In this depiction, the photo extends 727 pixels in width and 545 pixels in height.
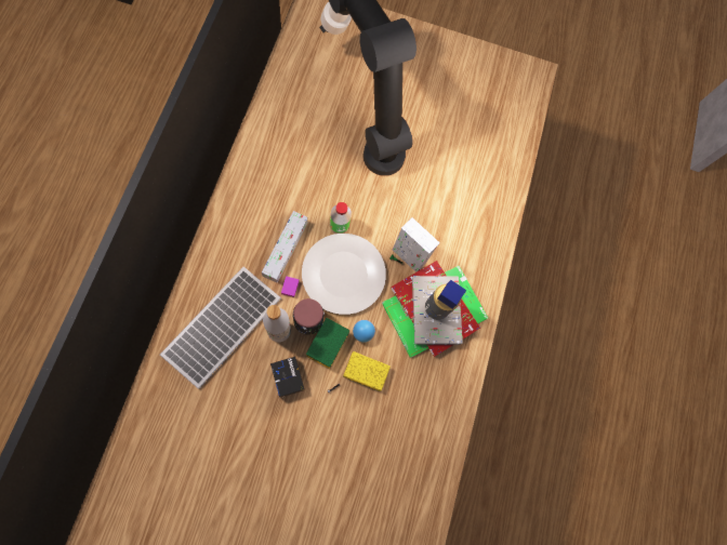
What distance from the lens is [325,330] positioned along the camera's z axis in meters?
1.440

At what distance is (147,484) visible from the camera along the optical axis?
1343 mm

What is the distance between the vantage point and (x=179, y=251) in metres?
1.689

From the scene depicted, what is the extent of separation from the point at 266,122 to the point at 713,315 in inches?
80.60

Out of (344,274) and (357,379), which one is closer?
(357,379)

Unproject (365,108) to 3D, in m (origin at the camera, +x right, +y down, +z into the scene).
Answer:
(0.004, -0.477, 1.671)

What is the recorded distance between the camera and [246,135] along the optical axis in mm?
1613

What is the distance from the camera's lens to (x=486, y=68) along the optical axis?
174.7 cm

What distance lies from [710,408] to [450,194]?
157.6cm

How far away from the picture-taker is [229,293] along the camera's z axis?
57.80 inches

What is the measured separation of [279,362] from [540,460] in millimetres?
1306

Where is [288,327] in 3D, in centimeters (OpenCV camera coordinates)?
(-17.9, 13.0, 136.4)

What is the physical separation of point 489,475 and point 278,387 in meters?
1.161

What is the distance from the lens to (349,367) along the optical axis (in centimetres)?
143.2

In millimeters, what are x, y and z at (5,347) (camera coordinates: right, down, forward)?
(-1342, 282, 2157)

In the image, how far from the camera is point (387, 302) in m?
1.505

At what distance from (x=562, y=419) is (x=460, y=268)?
1.071 meters

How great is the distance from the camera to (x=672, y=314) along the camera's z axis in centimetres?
243.7

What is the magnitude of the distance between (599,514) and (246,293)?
1.644 m
